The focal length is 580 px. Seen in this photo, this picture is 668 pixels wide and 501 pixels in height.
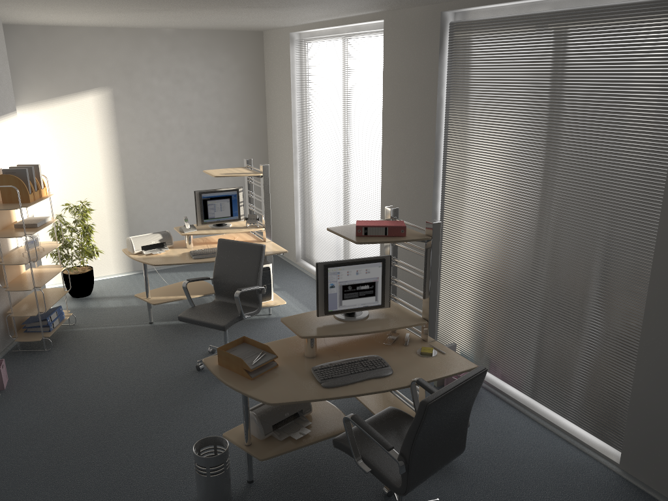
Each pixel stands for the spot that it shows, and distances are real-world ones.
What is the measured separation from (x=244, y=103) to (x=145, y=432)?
4.77 m

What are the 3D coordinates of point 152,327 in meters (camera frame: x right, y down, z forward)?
(-1.86, 0.78, 5.92)

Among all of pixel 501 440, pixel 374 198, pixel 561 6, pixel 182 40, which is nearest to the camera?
pixel 561 6

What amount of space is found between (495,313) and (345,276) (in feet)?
4.98

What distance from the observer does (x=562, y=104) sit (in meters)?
3.78

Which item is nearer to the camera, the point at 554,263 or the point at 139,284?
the point at 554,263

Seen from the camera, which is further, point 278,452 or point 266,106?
point 266,106

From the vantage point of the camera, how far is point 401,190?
5.38 m

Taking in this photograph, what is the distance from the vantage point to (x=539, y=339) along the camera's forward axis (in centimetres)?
427

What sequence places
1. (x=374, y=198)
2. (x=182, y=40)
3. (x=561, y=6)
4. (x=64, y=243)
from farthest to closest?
(x=182, y=40)
(x=64, y=243)
(x=374, y=198)
(x=561, y=6)

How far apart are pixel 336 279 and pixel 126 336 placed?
2.91m

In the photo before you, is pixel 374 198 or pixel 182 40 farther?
pixel 182 40

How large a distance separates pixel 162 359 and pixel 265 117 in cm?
386

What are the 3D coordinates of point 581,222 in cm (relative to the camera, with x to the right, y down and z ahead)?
(162, -18, 379)

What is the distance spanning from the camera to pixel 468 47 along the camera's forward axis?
4.44 m

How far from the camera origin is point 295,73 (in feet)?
23.1

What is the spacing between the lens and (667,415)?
339 cm

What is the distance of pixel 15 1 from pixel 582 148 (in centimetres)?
411

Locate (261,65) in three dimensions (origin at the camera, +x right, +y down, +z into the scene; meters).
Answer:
(-0.96, -2.44, 7.63)

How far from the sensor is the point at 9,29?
619cm

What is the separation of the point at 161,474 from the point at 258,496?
2.25 feet

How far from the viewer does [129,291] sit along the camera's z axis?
6878mm

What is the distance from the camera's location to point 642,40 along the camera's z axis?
3248mm
